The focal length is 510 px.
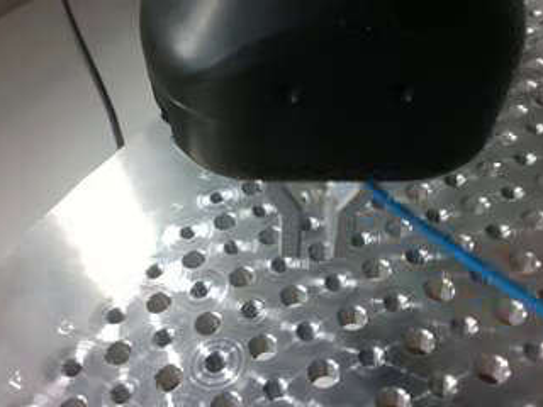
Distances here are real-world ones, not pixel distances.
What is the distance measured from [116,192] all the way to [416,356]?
5.34 inches

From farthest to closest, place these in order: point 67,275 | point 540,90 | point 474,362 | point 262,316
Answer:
point 540,90 > point 67,275 > point 262,316 > point 474,362

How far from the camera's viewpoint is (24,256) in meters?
0.195

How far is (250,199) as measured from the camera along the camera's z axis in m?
0.201

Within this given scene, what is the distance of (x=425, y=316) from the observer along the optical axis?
153mm

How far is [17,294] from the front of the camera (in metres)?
0.183

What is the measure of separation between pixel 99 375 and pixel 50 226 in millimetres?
75

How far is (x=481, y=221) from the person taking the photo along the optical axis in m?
0.175

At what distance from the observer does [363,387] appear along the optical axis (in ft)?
0.461

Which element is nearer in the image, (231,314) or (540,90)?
(231,314)

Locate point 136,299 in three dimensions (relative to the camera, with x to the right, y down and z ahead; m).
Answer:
(-0.045, 0.032, 0.173)

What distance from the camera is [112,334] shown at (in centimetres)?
16.5

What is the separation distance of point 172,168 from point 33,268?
6.7cm

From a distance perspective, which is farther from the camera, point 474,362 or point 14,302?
point 14,302

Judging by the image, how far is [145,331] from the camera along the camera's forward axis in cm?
16.4

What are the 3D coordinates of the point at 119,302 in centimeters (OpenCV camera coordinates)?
(-5.1, 3.3, 17.4)

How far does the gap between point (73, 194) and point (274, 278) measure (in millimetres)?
100

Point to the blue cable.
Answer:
[487,273]
